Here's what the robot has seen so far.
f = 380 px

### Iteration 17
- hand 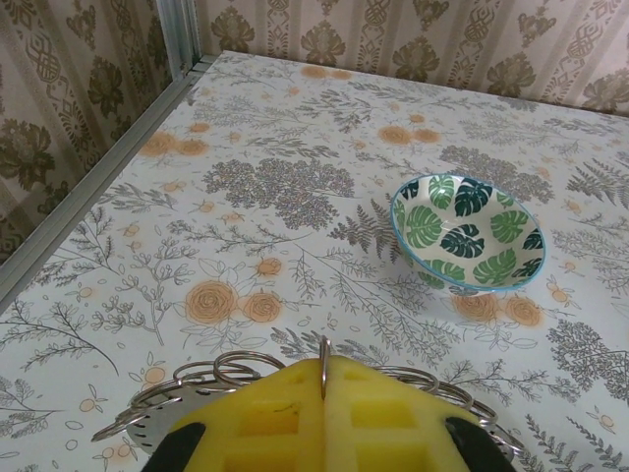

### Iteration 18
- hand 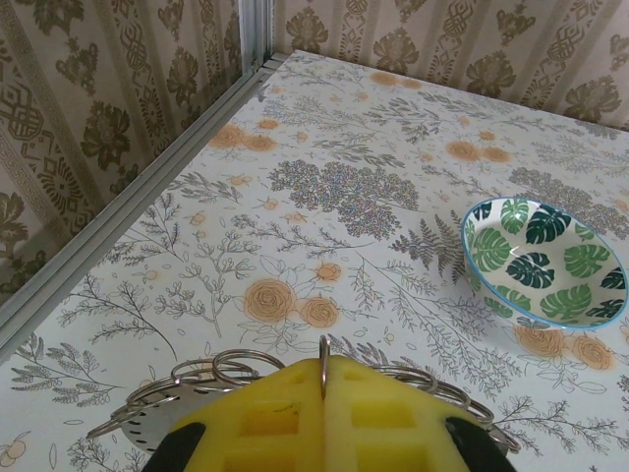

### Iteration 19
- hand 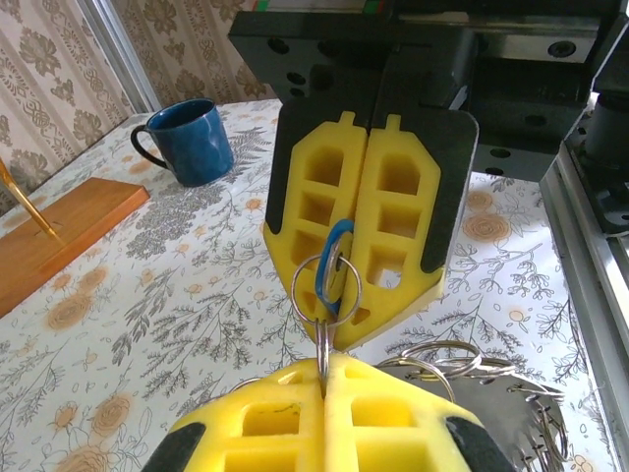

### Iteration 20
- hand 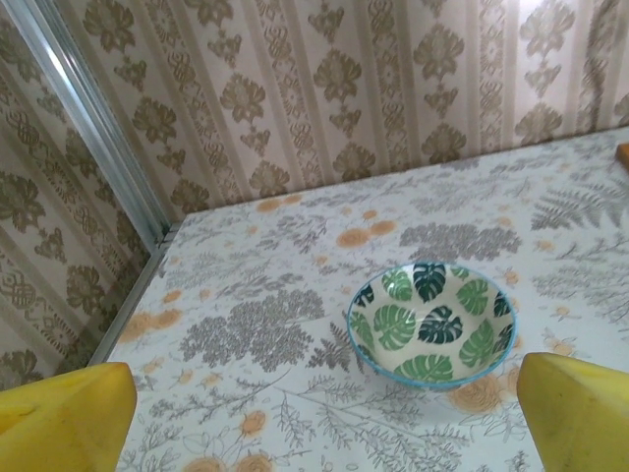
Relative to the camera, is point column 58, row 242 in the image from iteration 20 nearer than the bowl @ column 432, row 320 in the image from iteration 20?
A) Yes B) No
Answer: B)
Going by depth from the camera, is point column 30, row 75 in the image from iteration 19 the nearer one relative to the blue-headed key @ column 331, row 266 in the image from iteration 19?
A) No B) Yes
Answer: A)
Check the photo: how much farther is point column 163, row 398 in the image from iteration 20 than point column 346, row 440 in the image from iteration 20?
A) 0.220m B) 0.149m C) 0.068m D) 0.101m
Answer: C)
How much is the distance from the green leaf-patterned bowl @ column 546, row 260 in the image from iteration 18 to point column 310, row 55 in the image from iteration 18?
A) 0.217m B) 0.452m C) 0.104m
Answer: B)
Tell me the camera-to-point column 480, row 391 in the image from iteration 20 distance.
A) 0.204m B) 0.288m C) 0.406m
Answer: B)
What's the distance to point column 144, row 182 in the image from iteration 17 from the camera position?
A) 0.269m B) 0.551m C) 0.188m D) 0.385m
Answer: D)
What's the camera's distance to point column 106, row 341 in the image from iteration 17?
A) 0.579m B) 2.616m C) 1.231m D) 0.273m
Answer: D)
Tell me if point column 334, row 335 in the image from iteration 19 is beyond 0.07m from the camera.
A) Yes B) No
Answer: A)
